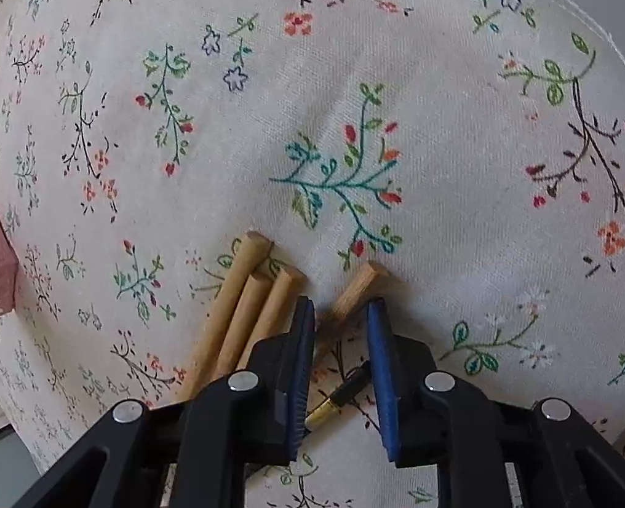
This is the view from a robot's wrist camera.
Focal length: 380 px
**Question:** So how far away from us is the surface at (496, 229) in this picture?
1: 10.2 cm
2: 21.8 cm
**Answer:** 1

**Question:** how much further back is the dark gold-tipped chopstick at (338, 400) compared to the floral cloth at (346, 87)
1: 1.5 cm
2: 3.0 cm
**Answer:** 2

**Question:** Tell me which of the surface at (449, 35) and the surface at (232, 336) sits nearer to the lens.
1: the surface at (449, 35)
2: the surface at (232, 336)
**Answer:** 1

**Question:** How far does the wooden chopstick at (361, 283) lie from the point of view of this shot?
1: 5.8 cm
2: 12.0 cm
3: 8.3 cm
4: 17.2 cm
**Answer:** 2

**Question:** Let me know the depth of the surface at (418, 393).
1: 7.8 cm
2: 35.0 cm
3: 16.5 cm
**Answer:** 1

